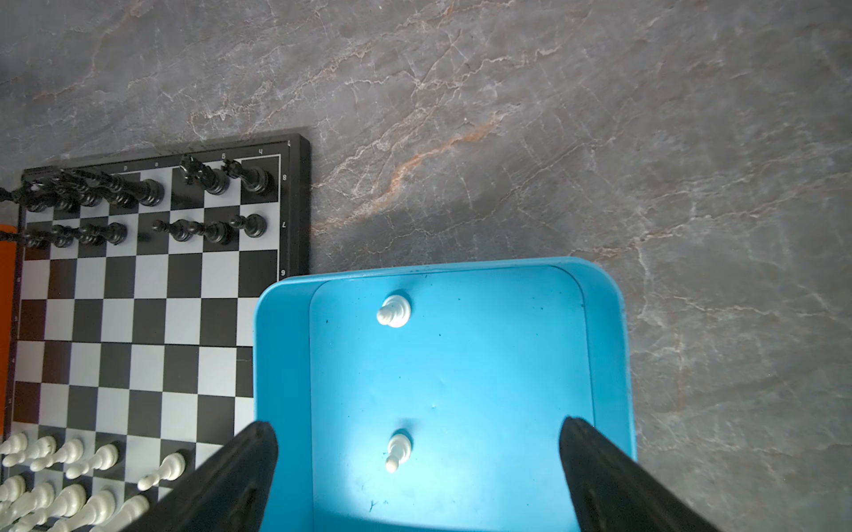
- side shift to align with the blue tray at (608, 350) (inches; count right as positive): +3.8
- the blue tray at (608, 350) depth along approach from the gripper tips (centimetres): 5.0
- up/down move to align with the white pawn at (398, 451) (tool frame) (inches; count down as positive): +3.7
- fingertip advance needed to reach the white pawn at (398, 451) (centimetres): 5.5
